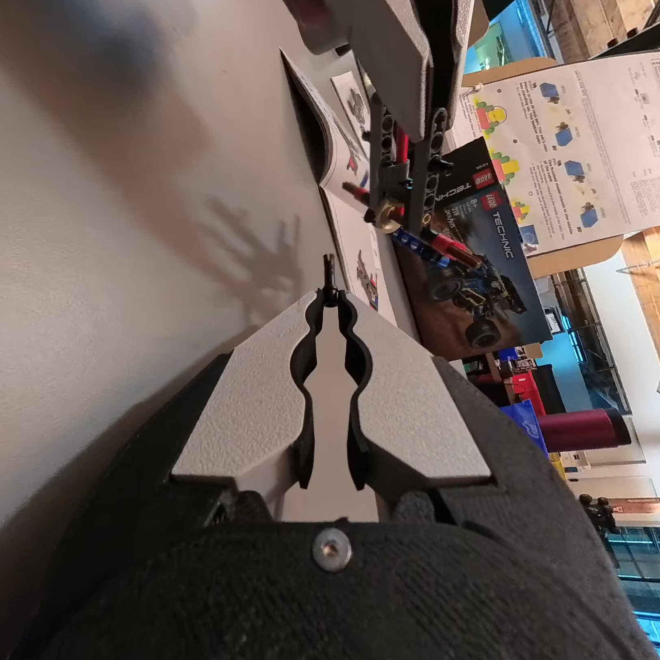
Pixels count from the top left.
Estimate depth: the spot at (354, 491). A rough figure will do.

I'd estimate 19cm.

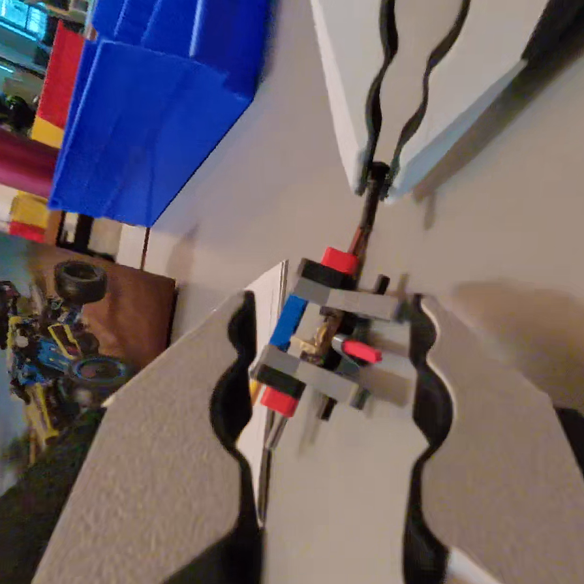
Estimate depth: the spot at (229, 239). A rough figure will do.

I'd estimate 38cm.

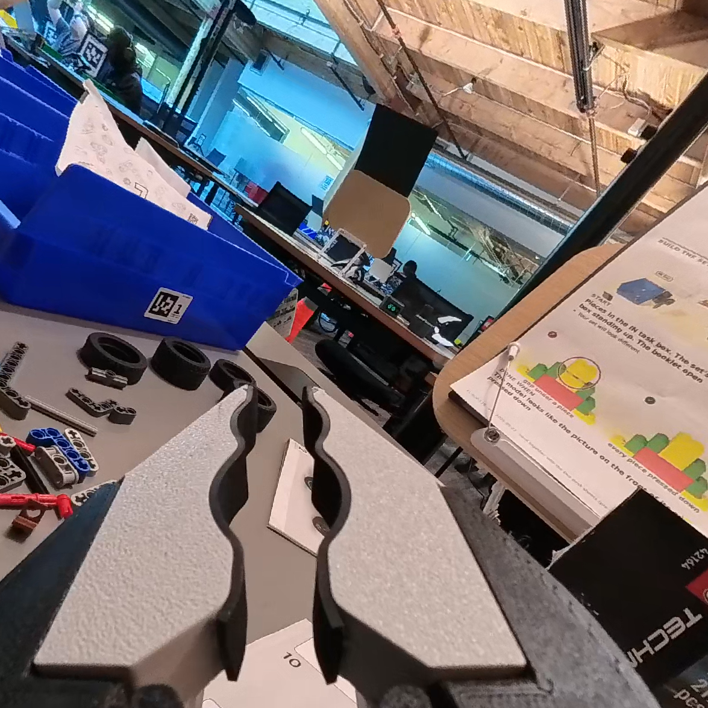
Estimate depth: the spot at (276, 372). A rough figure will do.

I'd estimate 56cm.

